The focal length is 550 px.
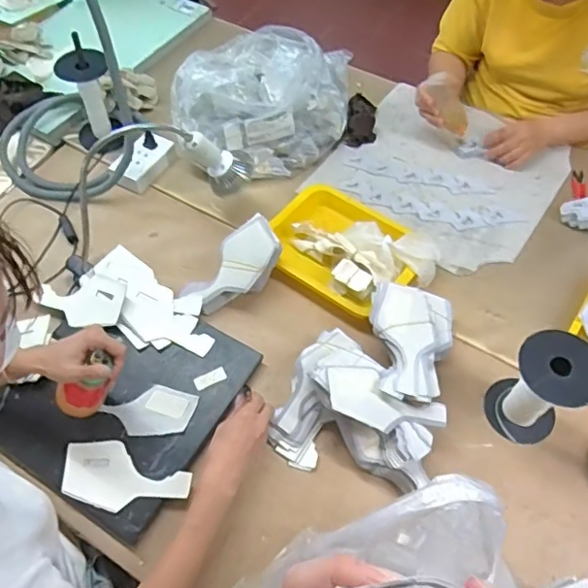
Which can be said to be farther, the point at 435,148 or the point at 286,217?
the point at 435,148

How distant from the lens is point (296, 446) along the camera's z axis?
76.1 centimetres

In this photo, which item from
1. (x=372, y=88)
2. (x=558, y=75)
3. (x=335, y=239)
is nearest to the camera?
(x=335, y=239)

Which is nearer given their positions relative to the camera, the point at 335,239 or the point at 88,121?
the point at 335,239

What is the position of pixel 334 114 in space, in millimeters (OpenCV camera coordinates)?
(77, -341, 1051)

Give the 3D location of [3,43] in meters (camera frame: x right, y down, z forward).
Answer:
(-0.608, -0.525, 1.153)

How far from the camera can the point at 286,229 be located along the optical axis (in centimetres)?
96.4

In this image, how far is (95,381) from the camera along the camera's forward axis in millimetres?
698

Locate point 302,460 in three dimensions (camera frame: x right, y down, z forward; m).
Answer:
(0.011, 0.228, 0.754)

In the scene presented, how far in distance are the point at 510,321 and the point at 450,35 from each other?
24.40 inches

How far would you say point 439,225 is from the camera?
0.970 meters

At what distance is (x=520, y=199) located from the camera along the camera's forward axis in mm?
1000

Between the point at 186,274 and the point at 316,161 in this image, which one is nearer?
the point at 186,274

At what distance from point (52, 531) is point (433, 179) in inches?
32.53

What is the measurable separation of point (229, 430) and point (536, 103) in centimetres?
87.8

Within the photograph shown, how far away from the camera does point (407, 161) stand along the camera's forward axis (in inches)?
41.54

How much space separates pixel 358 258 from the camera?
884 mm

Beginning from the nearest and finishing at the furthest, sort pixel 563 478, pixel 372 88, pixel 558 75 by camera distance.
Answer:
pixel 563 478 < pixel 558 75 < pixel 372 88

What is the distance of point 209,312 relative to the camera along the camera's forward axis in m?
0.876

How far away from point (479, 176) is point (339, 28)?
1.552 m

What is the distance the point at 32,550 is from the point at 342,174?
78.6 cm

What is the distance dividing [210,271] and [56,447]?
0.360 meters

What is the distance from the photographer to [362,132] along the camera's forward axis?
1.077 m
